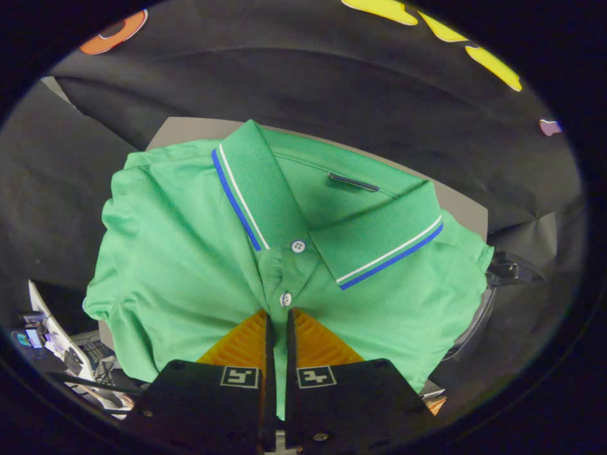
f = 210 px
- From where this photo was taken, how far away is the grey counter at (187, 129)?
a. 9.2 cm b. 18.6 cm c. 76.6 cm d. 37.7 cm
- b
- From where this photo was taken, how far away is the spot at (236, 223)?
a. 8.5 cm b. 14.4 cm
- b
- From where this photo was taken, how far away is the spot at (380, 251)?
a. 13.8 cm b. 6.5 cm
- a
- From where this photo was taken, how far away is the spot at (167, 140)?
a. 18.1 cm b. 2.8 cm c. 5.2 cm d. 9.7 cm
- a
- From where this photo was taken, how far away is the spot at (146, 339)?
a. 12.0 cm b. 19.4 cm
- a
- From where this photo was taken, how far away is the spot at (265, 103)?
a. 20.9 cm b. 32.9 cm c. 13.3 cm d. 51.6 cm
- d
